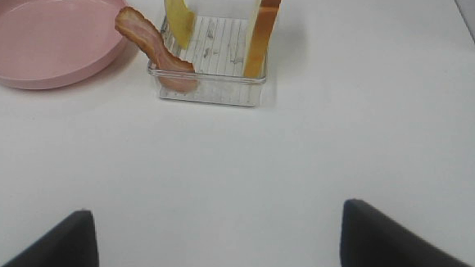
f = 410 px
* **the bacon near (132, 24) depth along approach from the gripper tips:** 0.36 m
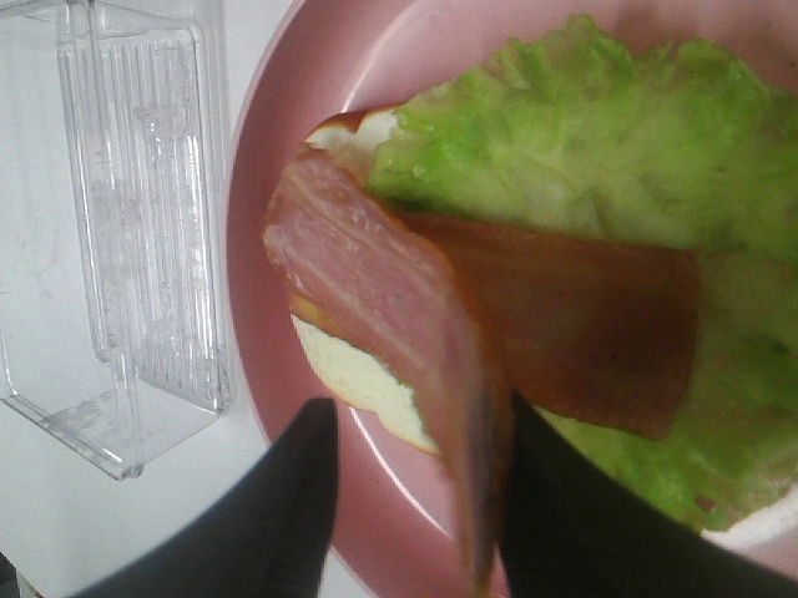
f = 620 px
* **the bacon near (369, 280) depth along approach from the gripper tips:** 0.05 m
